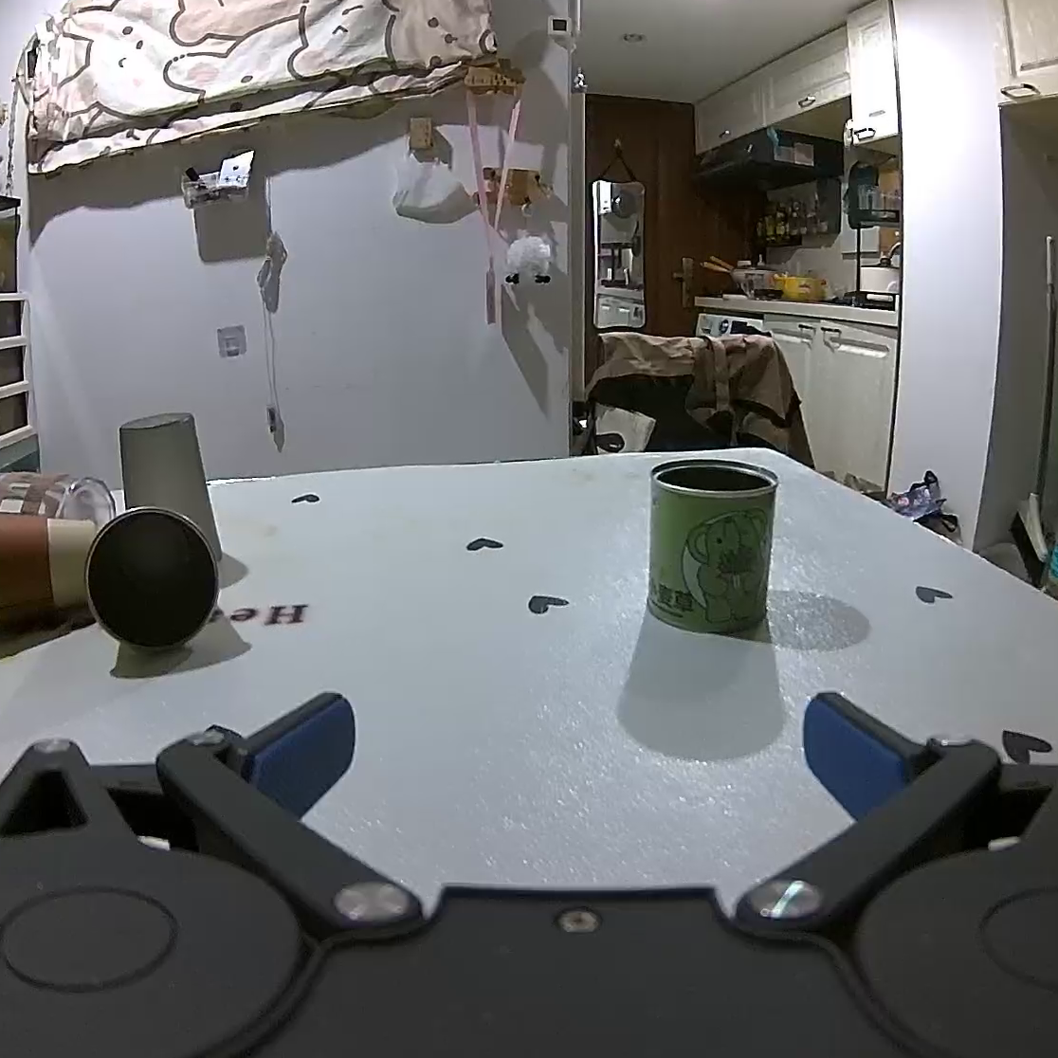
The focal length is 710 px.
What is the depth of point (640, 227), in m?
3.37
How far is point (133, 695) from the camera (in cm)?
31.3
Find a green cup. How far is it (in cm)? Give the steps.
Location: (714, 510)
Edge pixels: (650, 544), (770, 547)
Apparent size = √((770 − 650)² + (547 − 544)²) = 120 px
True size ≈ 6.9 cm
Distance from the camera = focal length × true size ÷ apparent size = 710 × 6.9 ÷ 120 = 40.8 cm
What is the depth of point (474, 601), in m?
0.44
